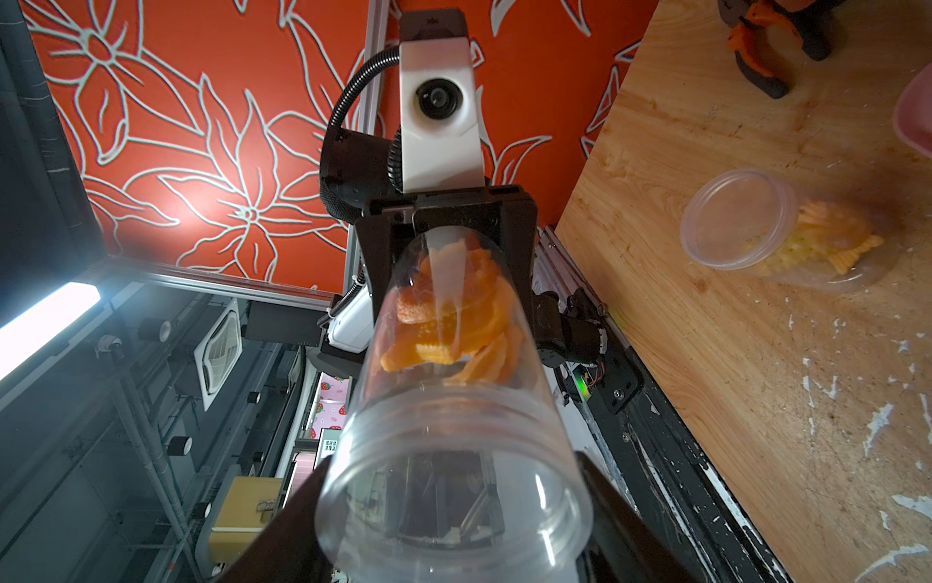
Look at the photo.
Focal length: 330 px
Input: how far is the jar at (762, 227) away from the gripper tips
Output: Distance is 9.5 in.
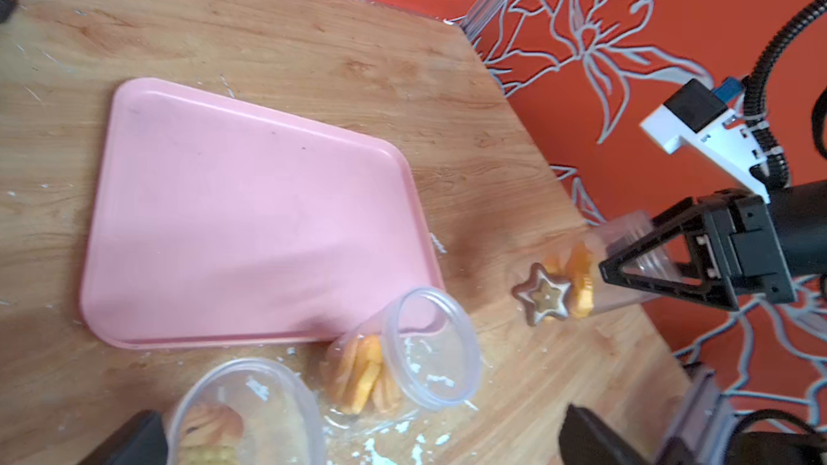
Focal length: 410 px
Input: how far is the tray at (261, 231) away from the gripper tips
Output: Distance is 10.6 in.
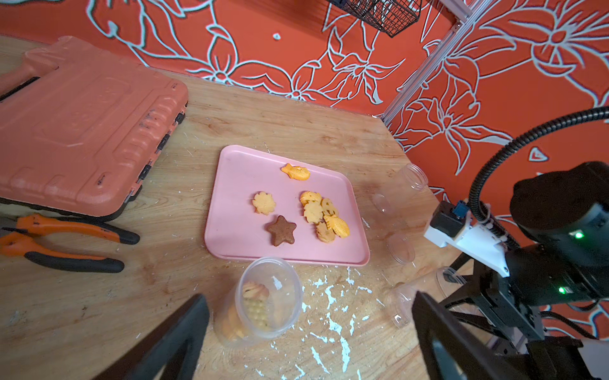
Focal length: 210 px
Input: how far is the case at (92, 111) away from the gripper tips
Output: Distance is 15.0 in.
